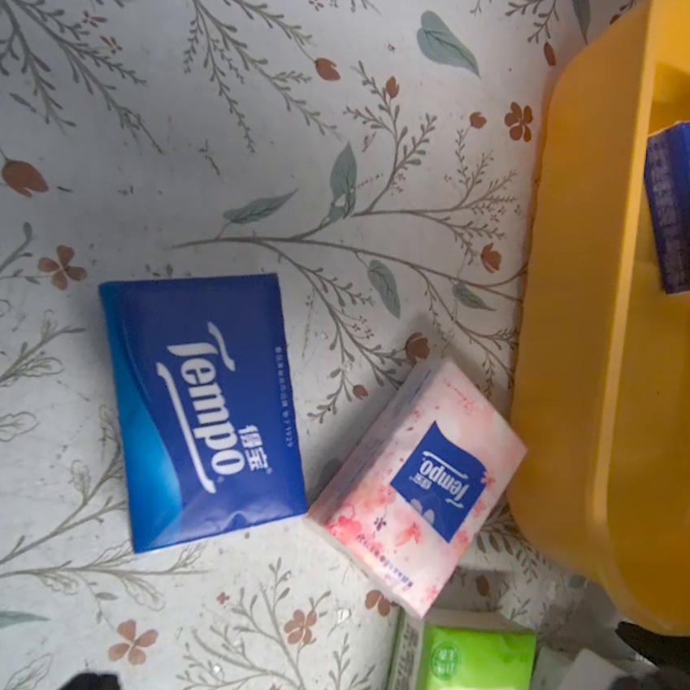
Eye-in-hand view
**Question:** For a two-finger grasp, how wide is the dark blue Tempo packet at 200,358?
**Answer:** My estimate is 0.050 m.

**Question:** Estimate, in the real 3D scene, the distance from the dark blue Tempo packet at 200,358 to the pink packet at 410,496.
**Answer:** Best guess: 0.083 m.

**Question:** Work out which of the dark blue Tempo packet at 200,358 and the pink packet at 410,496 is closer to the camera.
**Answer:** The dark blue Tempo packet is closer to the camera.

